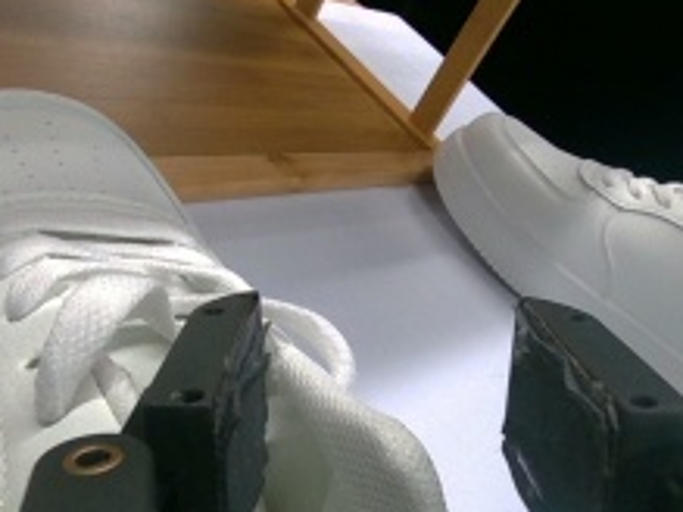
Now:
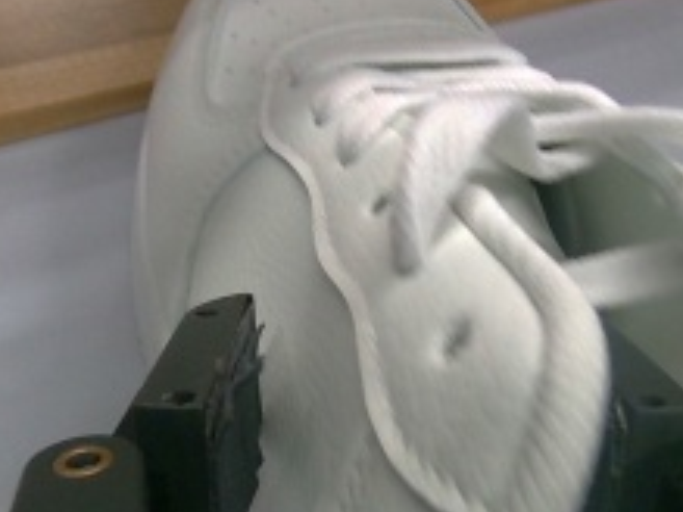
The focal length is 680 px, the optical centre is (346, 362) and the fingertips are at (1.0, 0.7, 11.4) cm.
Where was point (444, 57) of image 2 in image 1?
[122, 233]
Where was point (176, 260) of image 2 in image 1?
out of view
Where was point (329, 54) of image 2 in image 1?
[18, 217]
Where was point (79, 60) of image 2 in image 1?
out of view
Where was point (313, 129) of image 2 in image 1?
out of view
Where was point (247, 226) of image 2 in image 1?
out of view
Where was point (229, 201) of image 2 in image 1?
out of view
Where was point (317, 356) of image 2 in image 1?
out of view
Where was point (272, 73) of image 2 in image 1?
out of view
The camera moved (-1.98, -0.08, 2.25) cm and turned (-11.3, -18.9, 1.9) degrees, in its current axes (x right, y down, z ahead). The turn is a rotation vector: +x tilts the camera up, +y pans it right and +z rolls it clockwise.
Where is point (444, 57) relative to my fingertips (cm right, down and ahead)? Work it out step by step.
Match in image 1: (122, 233)
Lens distortion: small
Without the rotation = (122, 233) rotated by (11.3, 18.9, -1.9) degrees = (342, 101)
Disparity in x = 342 − 444 = -102 px
Pixels from centre = 342 − 346 = -4 px
Depth = (focal length × move right − pixels from centre × move ahead) / disparity = (680 × (-1.98) − (-4) × 2.25) / (-102) = (-1346.4 − (-9)) / (-102) = -1337.4 / (-102) = 13.1 cm
Right of the camera = (x − centre x) × depth / focal length = (444 − 346) × 13.1 / 680 = 1.9 cm
Down from the camera = (y − centre y) × depth / focal length = (57 − 362) × 13.1 / 680 = -5.9 cm
From the fingertips = (right, down, depth) − fingertips = (1.9, -5.9, 13.1) − (1.0, 0.7, 11.4) = (0.9, -6.6, 1.7) cm
Between the fingers? no
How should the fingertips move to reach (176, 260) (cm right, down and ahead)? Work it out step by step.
Match in image 1: out of view, so can't triangulate
Depth ≈ 13.4 cm
Right of the camera = (x − centre x) × depth / focal length = (176 − 346) × 13.4 / 680 = -3.4 cm
Down from the camera = (y − centre y) × depth / focal length = (260 − 362) × 13.4 / 680 = -2.0 cm
From the fingertips = (right, down, depth) − fingertips = (-3.4, -2.0, 13.4) − (1.0, 0.7, 11.4) = (-4.4, -2.7, 2.0) cm
Between the fingers? no
